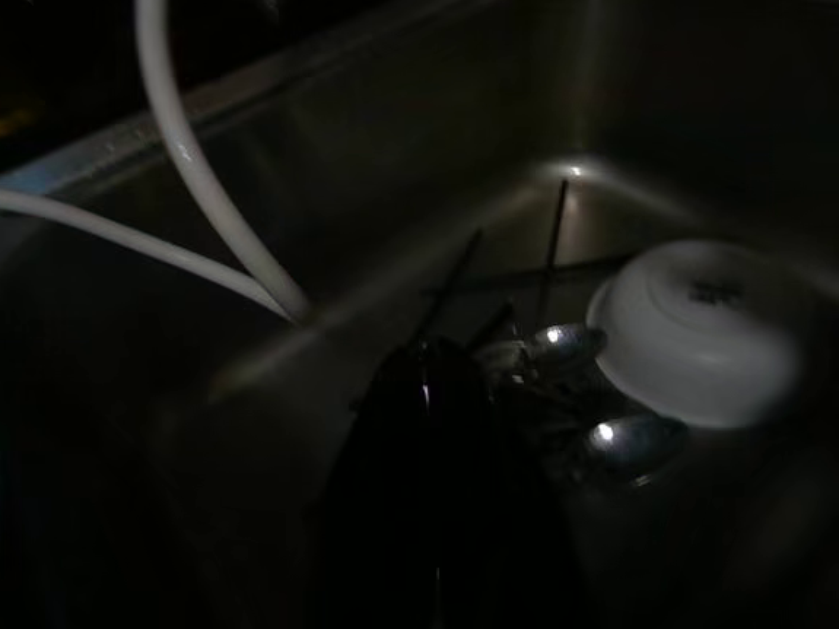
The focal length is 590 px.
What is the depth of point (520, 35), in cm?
46.9
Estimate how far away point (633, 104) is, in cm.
49.6
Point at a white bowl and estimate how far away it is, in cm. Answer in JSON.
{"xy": [704, 323], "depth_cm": 39.7}
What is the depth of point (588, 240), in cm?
51.9
